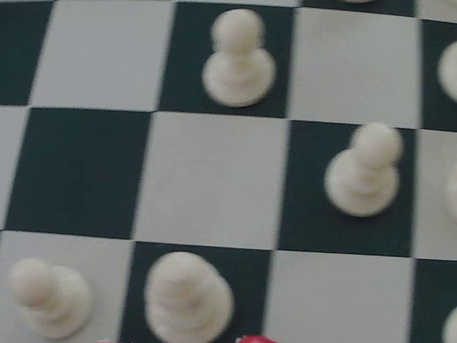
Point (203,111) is 0.0 inches above the table.
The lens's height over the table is 7.5 inches.
